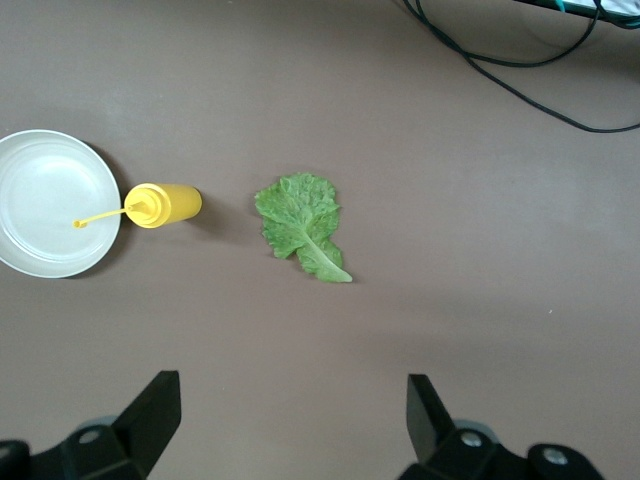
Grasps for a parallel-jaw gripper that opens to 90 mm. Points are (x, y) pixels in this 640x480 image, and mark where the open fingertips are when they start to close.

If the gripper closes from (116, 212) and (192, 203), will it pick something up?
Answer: Yes

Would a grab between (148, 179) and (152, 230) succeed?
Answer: Yes

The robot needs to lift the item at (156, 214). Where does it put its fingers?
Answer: [[150, 174], [158, 235]]

